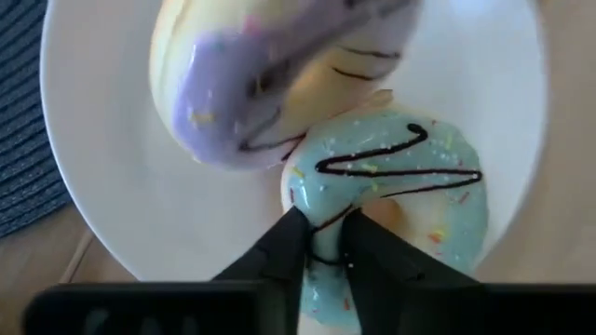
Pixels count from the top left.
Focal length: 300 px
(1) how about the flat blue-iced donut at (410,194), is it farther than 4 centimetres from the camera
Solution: yes
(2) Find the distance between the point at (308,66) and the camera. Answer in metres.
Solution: 0.09 metres
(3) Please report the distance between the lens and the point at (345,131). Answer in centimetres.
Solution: 10 centimetres
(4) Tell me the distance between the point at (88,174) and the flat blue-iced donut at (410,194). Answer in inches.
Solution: 5 inches
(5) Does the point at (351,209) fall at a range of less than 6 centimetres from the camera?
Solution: no
